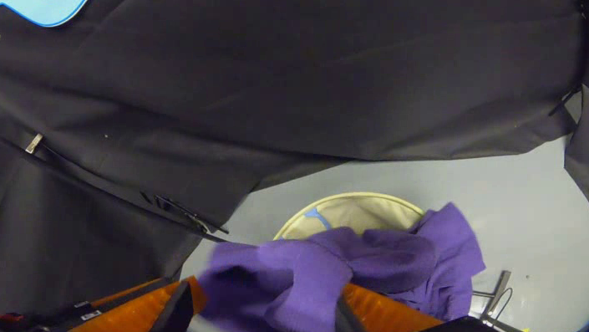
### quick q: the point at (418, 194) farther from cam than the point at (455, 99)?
yes

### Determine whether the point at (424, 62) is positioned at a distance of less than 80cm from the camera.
yes

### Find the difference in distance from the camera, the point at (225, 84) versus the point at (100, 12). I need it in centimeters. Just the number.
23.9

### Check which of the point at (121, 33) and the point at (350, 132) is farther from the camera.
point at (350, 132)

